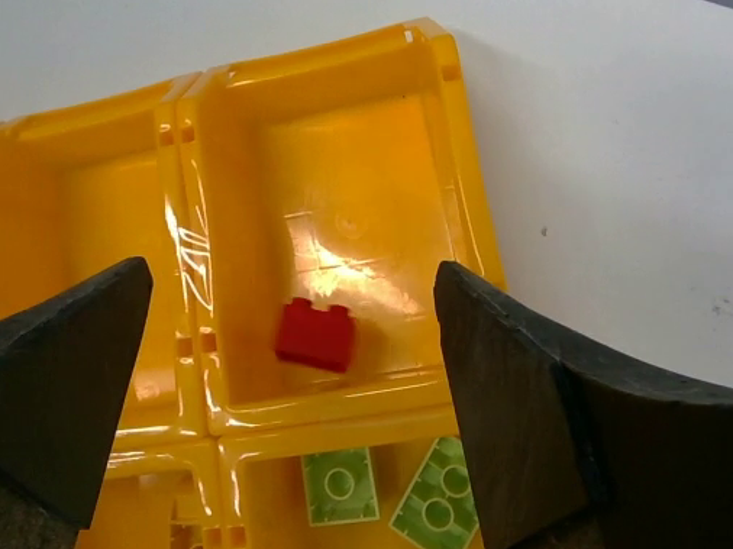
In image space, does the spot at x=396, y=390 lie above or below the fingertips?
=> below
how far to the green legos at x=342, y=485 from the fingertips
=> ~14.4 cm
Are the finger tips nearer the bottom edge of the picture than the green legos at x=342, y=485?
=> no
